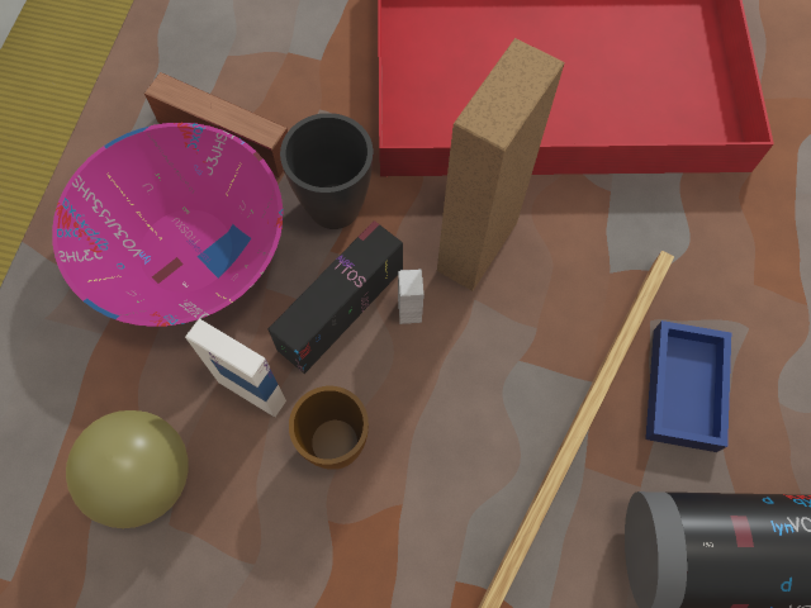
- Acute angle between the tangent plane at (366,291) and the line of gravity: 0°
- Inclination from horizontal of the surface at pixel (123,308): 54°
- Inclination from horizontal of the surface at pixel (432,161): 90°
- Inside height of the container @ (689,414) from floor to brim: 1.3 cm
